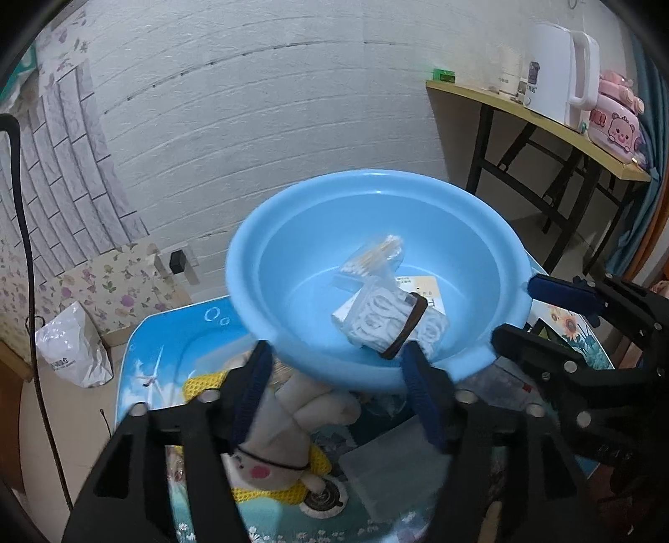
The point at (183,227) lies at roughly 65.0 centimetres from the camera.
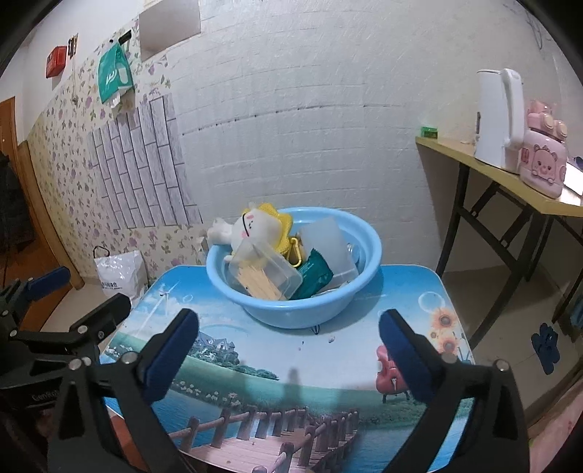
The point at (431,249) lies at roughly 89.2 centimetres from the camera.
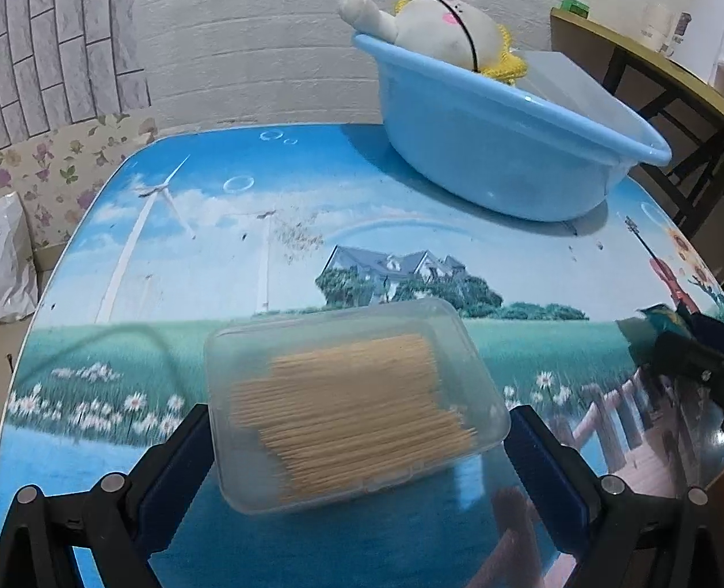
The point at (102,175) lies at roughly 67.8 centimetres from the camera.
